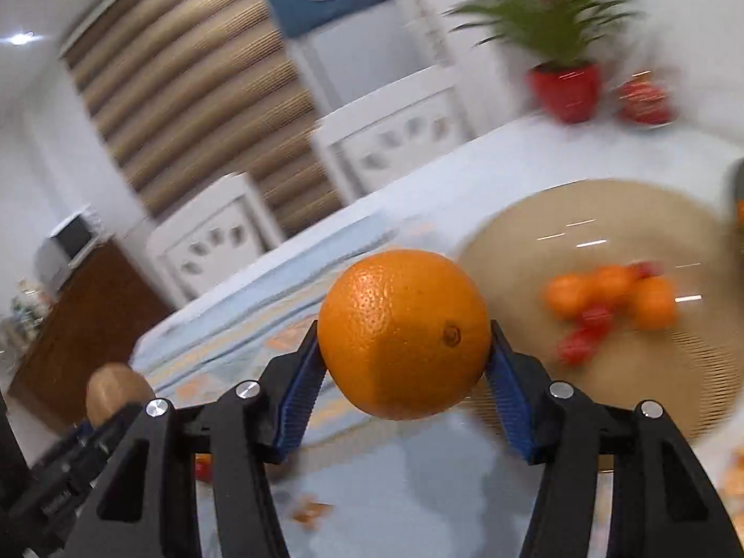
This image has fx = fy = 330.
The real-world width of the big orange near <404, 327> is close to 5.6 centimeters.
